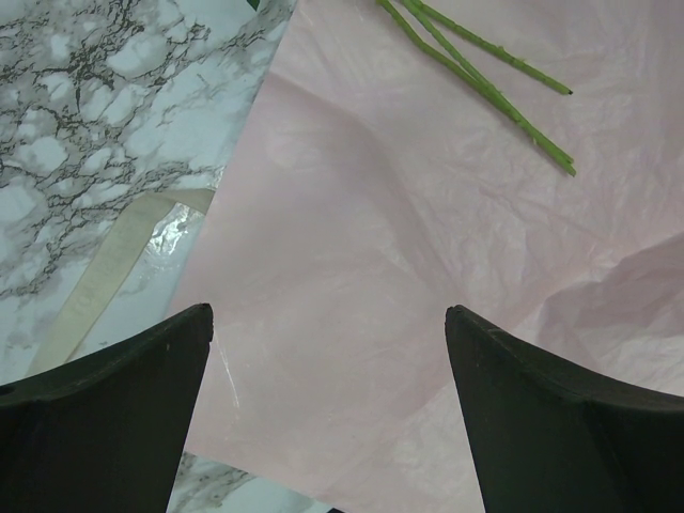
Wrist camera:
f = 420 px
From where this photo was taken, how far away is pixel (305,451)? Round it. 35 centimeters
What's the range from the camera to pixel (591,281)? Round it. 34 centimeters
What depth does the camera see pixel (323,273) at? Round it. 32 centimeters
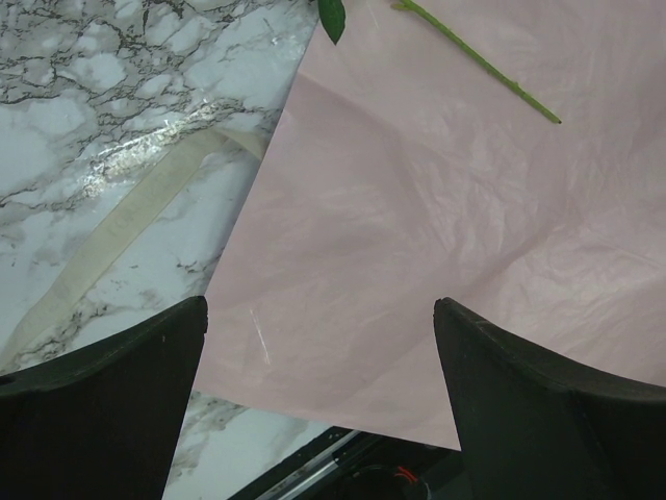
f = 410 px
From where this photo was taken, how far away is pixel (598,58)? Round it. 37 centimeters
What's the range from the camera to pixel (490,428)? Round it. 10 centimeters
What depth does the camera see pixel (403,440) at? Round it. 43 centimeters
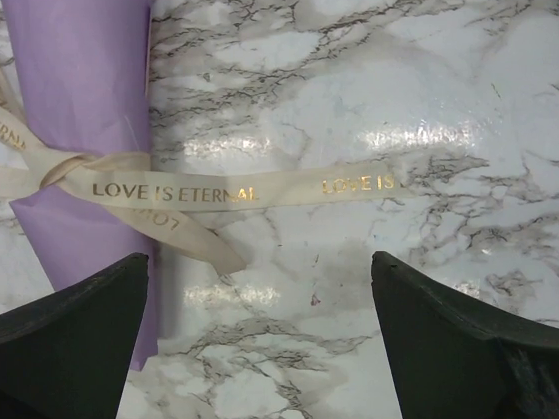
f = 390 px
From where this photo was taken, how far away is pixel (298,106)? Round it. 28 centimeters
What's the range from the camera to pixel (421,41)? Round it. 27 centimeters
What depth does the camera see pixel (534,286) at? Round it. 27 centimeters
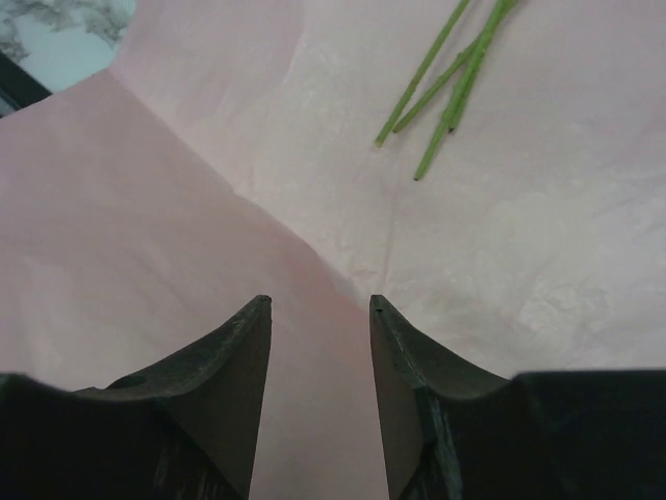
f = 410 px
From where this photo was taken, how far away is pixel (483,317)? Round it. 25 centimeters
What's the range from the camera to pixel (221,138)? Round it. 33 centimeters
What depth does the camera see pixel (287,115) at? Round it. 31 centimeters
